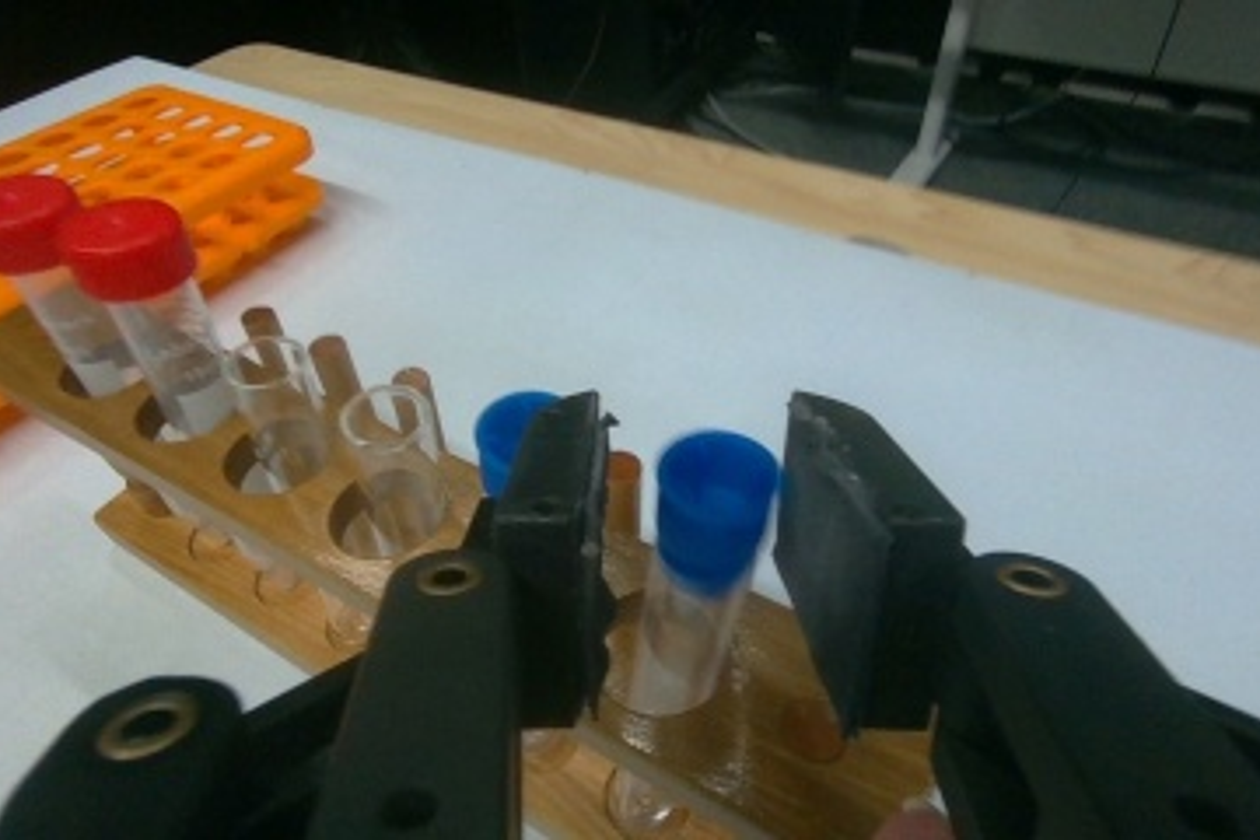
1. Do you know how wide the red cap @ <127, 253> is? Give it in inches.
0.7
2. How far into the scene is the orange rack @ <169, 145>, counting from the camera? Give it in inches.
13.7
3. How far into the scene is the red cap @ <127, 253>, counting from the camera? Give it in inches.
5.2
